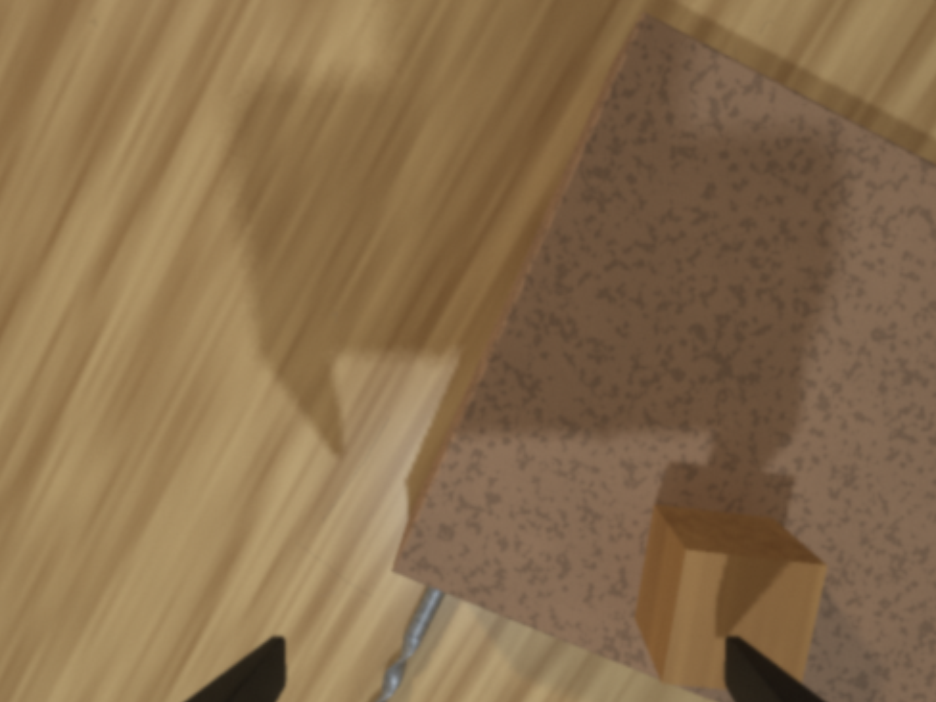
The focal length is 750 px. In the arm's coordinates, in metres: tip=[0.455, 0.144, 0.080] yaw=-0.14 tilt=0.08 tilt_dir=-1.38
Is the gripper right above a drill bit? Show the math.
Drill bit: pixel (399, 664)
Spot straight below the gripper: (502, 576)
Error right in the image ~ -0.029 m
Error up in the image ~ -0.042 m
Image right, in the arm's axes = (cos(yaw), sin(yaw)) = (cos(-0.14), sin(-0.14)) = (0.990, -0.140)
Image up, in the arm's axes = (-sin(yaw), cos(yaw)) = (0.140, 0.990)
Move = error right * image right + error up * image up = -0.029 * (0.990, -0.140) + (-0.042) * (0.140, 0.990) = (-0.035, -0.038) m
New position = tip + move = (0.455, 0.144) + (-0.035, -0.038) = (0.420, 0.106) m
Distance to move = sqrt((-0.035)**2 + (-0.038)**2) = 0.052 m
Lined up (within 0.02 m)? 0.052 >= 0.02, so no
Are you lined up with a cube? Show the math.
Cube: pixel (724, 593)
Spot straight below the gripper: (502, 576)
Error right in the image ~ 0.045 m
Error up in the image ~ 0.009 m, ignoring height (the point only appears below the landing spot because of the viewpoint)
Image right, in the arm's axes = (cos(yaw), sin(yaw)) = (cos(-0.14), sin(-0.14)) = (0.990, -0.140)
Image up, in the arm's axes = (-sin(yaw), cos(yaw)) = (0.140, 0.990)
Move = error right * image right + error up * image up = 0.045 * (0.990, -0.140) + 0.009 * (0.140, 0.990) = (0.046, 0.003) m
New position = tip + move = (0.455, 0.144) + (0.046, 0.003) = (0.501, 0.147) m
Distance to move = sqrt(0.046**2 + 0.003**2) = 0.046 m
Lined up (within 0.02 m)? 0.046 >= 0.02, so no
